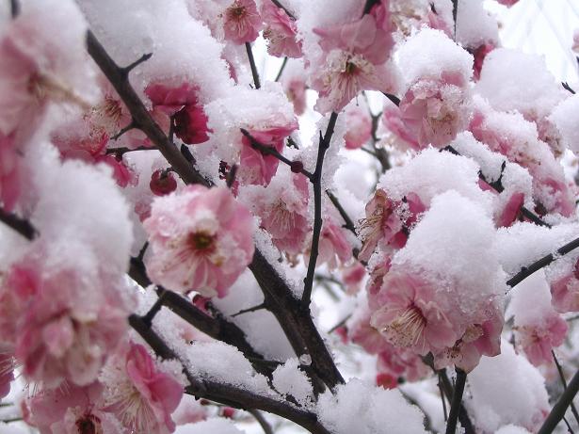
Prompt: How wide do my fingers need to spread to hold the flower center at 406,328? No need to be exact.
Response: 1 centimeter

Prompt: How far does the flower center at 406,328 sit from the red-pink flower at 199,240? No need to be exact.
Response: 6 centimeters

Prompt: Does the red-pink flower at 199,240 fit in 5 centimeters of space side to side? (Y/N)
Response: Y

